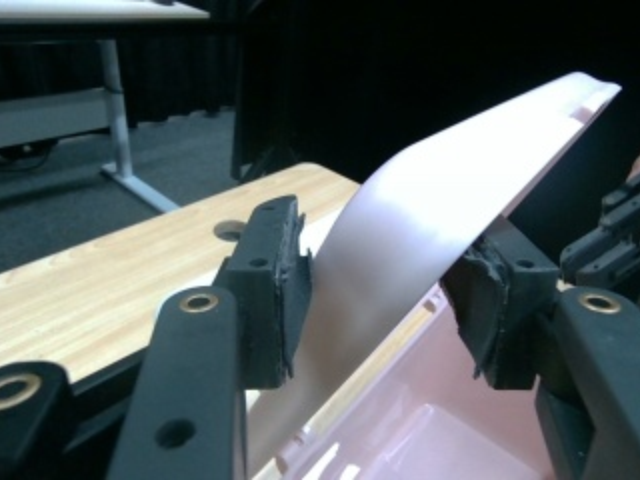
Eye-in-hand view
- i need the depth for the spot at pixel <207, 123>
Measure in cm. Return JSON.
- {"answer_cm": 246.9}
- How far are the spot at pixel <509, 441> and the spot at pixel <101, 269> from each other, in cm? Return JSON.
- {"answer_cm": 42.4}
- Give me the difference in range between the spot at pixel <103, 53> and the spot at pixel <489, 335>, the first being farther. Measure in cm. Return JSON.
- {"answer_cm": 142.2}
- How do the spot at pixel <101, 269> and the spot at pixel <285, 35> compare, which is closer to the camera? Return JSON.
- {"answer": "spot at pixel <101, 269>"}
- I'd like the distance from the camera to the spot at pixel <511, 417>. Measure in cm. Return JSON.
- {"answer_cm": 33.1}
